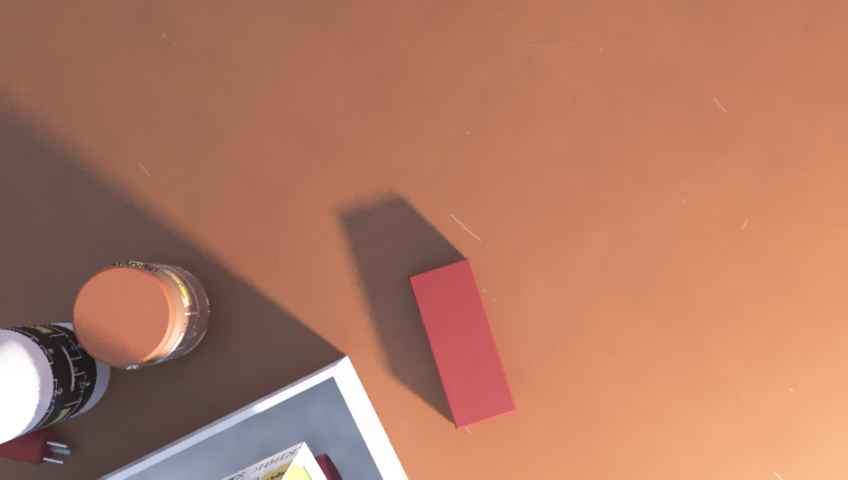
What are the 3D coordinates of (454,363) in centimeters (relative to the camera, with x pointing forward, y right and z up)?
(94.2, 2.4, -9.6)

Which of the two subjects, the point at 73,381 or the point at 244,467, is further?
the point at 244,467

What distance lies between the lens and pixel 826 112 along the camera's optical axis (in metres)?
0.981

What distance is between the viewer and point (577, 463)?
97.0 centimetres

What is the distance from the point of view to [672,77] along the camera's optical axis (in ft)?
3.223

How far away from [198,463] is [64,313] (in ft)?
0.533

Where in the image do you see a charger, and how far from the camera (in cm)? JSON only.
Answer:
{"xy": [33, 448], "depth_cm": 93.2}

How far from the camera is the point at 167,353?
863 mm

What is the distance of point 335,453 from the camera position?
0.967 meters

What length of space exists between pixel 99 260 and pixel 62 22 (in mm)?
197

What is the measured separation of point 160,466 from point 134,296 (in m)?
0.192

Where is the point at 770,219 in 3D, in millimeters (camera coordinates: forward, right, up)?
(978, 281, 17)

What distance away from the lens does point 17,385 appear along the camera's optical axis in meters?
0.771

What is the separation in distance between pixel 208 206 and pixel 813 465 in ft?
1.741

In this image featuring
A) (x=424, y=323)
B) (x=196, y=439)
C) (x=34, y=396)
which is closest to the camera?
(x=34, y=396)

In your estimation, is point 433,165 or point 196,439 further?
point 433,165

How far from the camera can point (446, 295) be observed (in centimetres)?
94.4

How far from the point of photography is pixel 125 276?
0.839 m
